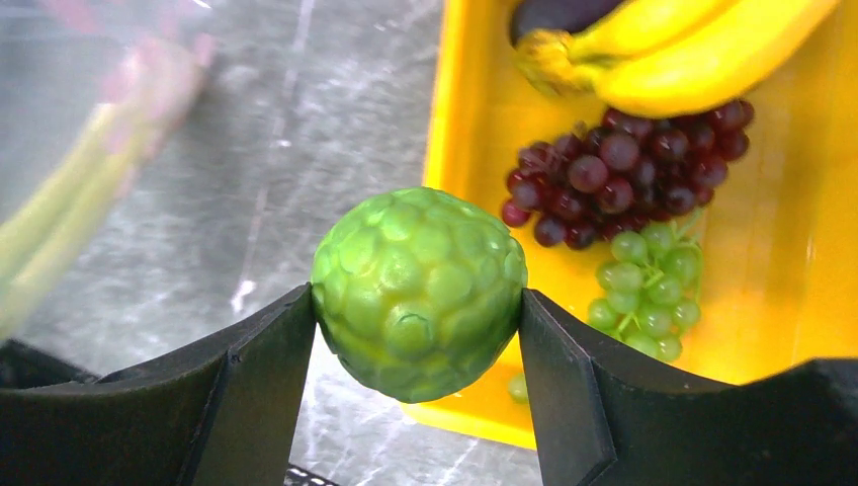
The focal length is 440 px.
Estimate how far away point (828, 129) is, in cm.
25.1
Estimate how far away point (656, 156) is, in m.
0.244
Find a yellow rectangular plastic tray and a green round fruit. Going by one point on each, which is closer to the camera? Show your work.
Yellow rectangular plastic tray: at (781, 215), depth: about 27.0 cm
Green round fruit: at (418, 278), depth: about 11.8 cm
Compare the depths: 11.8 < 27.0
Closer to the camera: green round fruit
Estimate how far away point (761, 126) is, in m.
0.276
